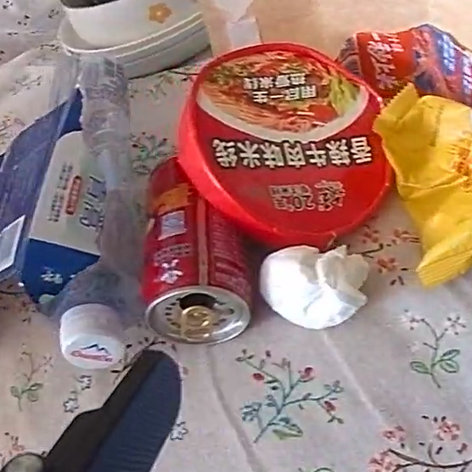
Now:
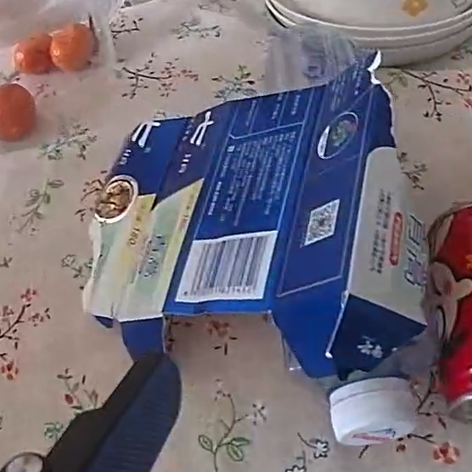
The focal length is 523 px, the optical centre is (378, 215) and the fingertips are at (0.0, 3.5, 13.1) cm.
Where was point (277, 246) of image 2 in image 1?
[23, 225]
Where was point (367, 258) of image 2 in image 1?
[46, 212]
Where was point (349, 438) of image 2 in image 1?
[72, 357]
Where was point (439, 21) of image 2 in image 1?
[183, 20]
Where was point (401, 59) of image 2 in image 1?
[168, 61]
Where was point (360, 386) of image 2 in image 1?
[69, 313]
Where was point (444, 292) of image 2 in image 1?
[144, 234]
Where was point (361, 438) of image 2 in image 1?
[81, 357]
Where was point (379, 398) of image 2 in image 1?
[82, 320]
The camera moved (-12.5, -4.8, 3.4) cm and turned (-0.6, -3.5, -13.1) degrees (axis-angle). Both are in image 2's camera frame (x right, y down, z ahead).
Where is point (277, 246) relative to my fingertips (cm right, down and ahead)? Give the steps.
In image 1: (23, 225)
Lens distortion: too large to triangulate
Estimated depth ~ 18.8 cm
Right of the camera = (x - centre x) * depth / focal length = (277 - 378) * 18.8 / 523 = -3.6 cm
Down from the camera = (y - centre y) * depth / focal length = (246 - 215) * 18.8 / 523 = 1.1 cm
Offset = (right, down, depth) - fingertips = (-3.6, 1.1, 18.8) - (0.0, 3.5, 13.1) = (-3.6, -2.4, 5.7) cm
Between the fingers? no
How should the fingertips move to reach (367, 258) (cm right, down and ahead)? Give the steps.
In image 1: (46, 212)
Lens distortion: too large to triangulate
Estimated depth ~ 17.0 cm
Right of the camera = (x - centre x) * depth / focal length = (367 - 378) * 17.0 / 523 = -0.4 cm
Down from the camera = (y - centre y) * depth / focal length = (258 - 215) * 17.0 / 523 = 1.4 cm
Offset = (right, down, depth) - fingertips = (-0.4, 1.4, 17.0) - (0.0, 3.5, 13.1) = (-0.4, -2.1, 3.9) cm
Between the fingers? no
